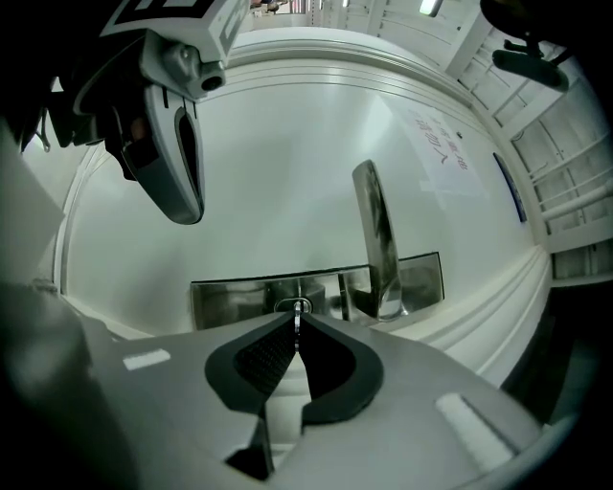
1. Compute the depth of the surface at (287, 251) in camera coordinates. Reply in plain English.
Somewhere near 16.8 cm.
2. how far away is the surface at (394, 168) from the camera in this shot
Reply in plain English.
Close to 19.5 cm.
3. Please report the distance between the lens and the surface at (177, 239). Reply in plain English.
It's 16.0 cm away.
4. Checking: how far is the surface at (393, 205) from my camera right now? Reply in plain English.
18.4 cm, roughly.
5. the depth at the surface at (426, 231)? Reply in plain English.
Depth: 17.9 cm.
